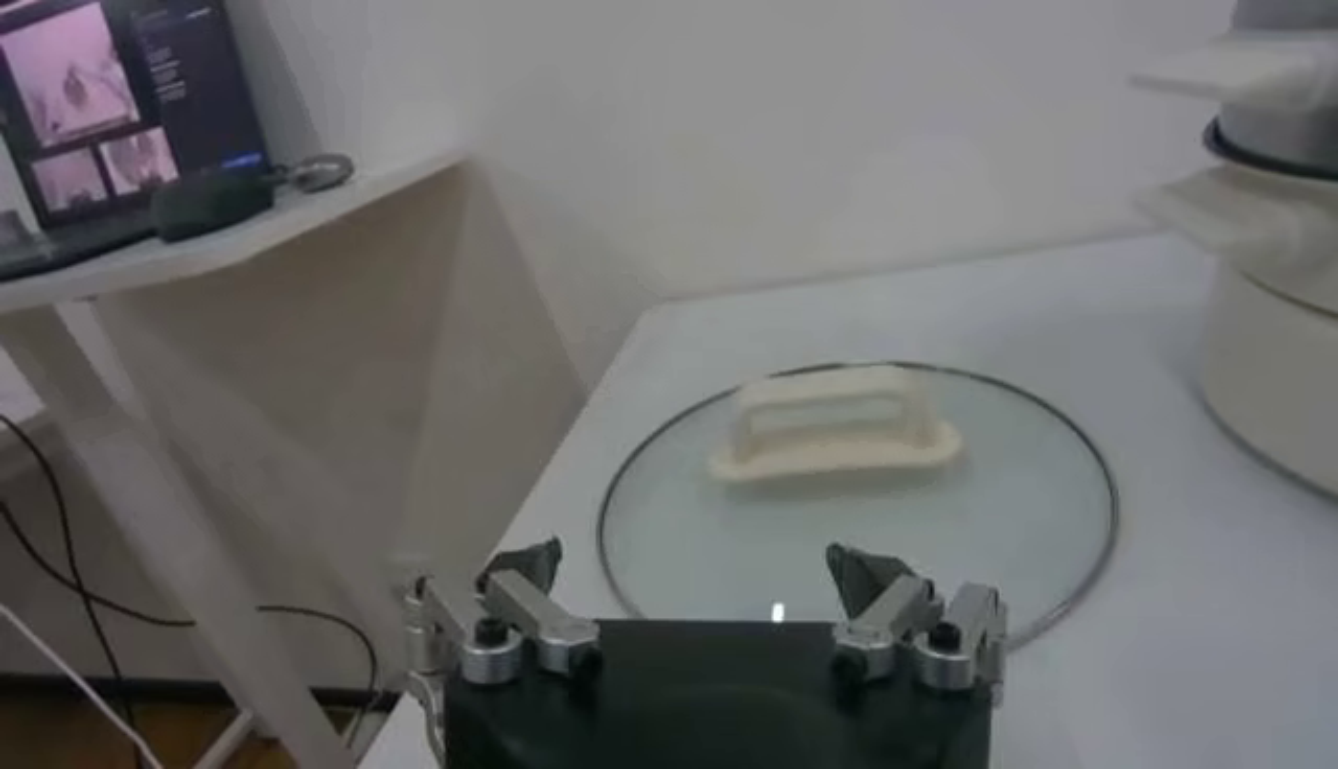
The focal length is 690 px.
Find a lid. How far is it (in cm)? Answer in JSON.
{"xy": [1000, 519], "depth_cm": 34.9}
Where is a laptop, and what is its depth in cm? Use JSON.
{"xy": [128, 107], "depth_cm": 74.7}
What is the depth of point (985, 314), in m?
0.54
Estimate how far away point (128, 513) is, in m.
0.91
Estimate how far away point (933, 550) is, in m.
0.34
